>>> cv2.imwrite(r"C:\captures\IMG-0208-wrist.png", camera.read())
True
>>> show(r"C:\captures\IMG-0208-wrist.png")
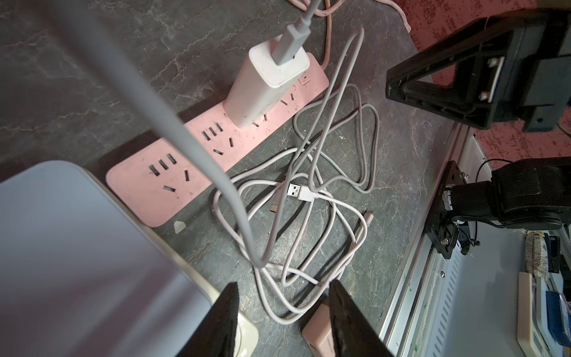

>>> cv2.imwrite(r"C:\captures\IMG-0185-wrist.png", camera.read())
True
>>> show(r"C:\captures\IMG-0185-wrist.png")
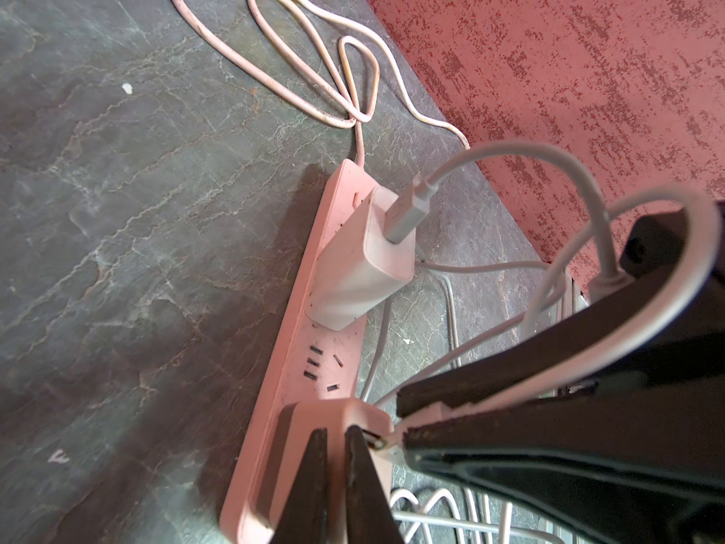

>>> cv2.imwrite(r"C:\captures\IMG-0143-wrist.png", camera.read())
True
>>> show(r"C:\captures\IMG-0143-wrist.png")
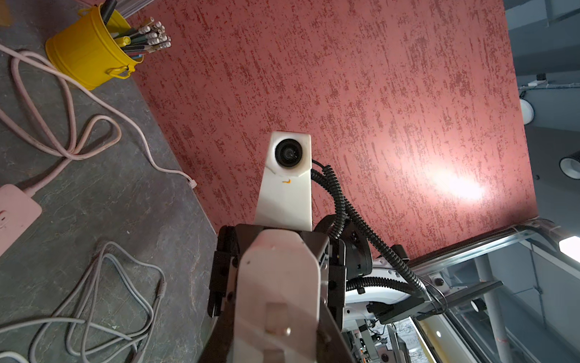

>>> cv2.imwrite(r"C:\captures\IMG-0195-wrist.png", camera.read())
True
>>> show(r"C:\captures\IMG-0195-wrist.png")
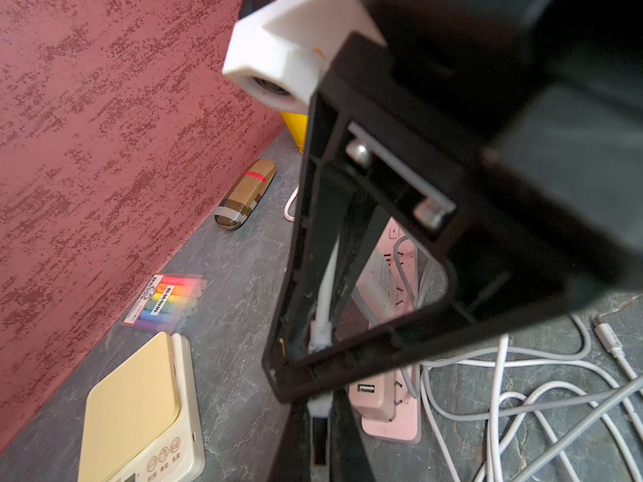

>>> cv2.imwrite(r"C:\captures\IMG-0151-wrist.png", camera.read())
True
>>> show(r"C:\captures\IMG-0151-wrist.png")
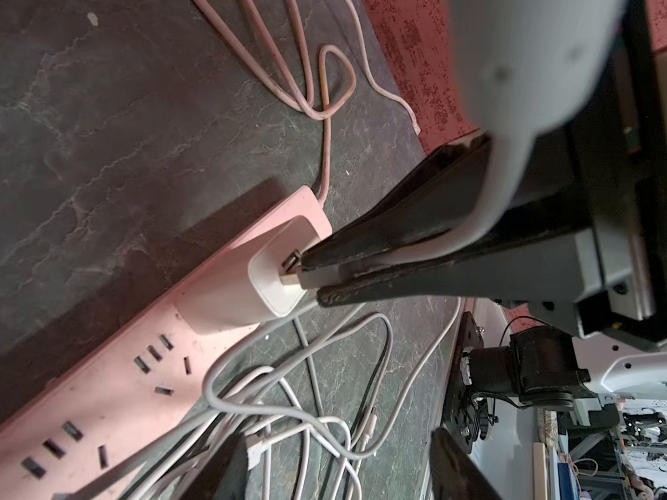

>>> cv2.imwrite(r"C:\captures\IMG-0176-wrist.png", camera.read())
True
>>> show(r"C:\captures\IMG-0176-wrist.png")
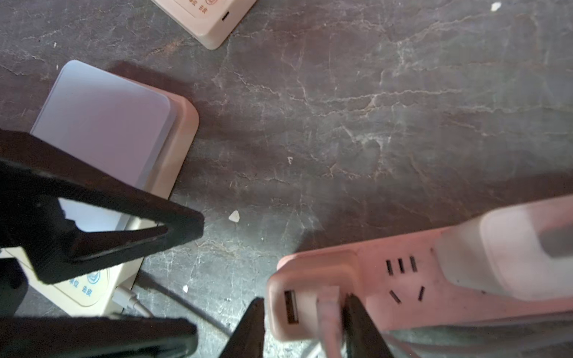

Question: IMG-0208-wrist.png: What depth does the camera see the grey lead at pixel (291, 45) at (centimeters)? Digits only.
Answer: 11.6

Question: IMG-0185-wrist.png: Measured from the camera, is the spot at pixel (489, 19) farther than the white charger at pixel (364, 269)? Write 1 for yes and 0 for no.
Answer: 1

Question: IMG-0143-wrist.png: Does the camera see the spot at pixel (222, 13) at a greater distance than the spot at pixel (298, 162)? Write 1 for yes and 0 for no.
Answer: 1

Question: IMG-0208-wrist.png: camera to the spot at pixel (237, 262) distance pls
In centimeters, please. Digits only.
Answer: 17.4

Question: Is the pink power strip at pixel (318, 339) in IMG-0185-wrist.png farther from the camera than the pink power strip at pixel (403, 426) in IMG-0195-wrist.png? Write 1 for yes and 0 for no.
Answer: 0

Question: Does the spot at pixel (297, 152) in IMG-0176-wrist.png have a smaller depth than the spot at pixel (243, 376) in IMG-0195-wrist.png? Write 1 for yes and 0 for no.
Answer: 1

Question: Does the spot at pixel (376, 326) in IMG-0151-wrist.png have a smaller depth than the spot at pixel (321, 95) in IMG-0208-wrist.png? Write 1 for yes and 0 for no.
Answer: 0

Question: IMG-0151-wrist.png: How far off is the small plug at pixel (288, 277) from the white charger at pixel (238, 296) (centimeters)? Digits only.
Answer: 2.0

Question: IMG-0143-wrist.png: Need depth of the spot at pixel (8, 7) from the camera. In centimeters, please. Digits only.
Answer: 33.3

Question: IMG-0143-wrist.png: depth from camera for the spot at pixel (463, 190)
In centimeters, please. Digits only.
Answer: 80.1

